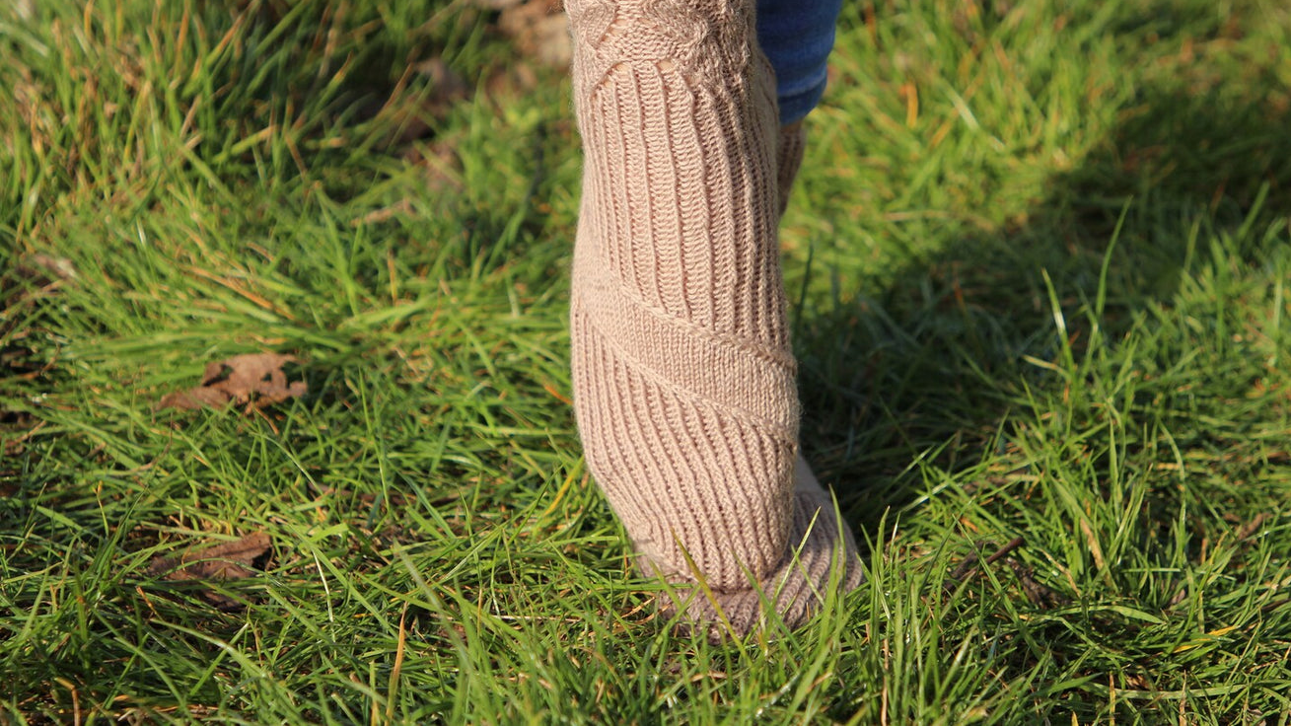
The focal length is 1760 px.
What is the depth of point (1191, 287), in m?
1.061
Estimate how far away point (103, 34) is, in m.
1.082
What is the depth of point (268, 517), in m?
0.865
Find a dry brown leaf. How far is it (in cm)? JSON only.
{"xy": [240, 384], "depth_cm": 94.0}
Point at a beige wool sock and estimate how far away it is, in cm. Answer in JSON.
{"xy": [685, 263], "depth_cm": 75.7}
